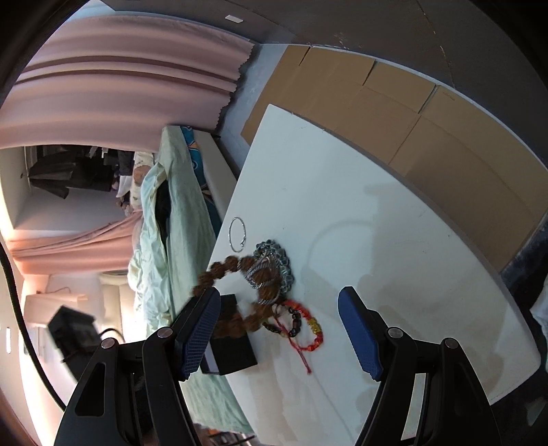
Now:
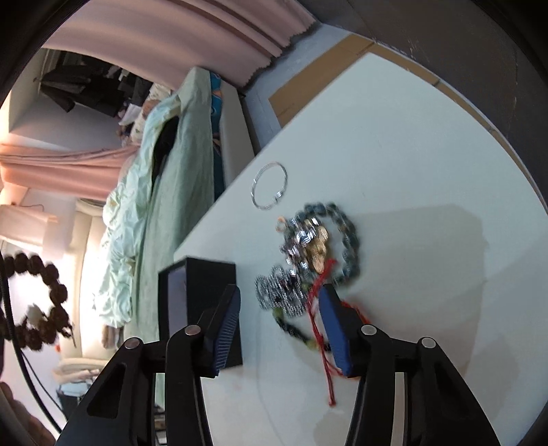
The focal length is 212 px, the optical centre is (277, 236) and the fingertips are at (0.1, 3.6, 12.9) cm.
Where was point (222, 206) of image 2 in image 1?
[216, 255]
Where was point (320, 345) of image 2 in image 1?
[286, 333]
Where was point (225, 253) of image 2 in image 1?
[227, 289]
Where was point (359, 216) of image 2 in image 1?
[285, 245]
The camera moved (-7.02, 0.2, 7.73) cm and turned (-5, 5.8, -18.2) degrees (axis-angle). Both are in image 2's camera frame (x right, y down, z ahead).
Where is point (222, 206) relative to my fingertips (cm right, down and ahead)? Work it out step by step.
In image 1: (216, 255)
Lens distortion: small
With the camera's turn undone = (216, 255) rotated by (5, -5.8, 18.2) degrees = (192, 213)
Shift in x = 192 - 222 = -30 px
Pixels from centre = 192 - 277 = -85 px
Depth = (focal length · move right - pixels from centre · move ahead) / shift = (212 · (-7.02) - (-85) · 7.73) / (-30) = (-1488.24 - (-657.05)) / (-30) = -831.19 / (-30) = 27.7 cm
Right of the camera ≈ -7.4 cm
Down from the camera ≈ -4.0 cm
From the fingertips = (right, down, depth) - fingertips = (-7.4, -4.0, 27.7) - (0.1, 3.6, 12.9) = (-7.5, -7.6, 14.8) cm
If I closed now, would that point be between the fingertips? no
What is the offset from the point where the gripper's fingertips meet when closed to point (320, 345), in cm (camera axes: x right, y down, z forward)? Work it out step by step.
In image 1: (286, 333)
Lens distortion: too large to triangulate
Depth ≈ 13.4 cm
Right of the camera ≈ 3.1 cm
Down from the camera ≈ 7.8 cm
From the fingertips = (right, down, depth) - fingertips = (3.1, 7.8, 13.4) - (0.1, 3.6, 12.9) = (3.0, 4.2, 0.5) cm
If I closed now, would that point be between the fingertips? no
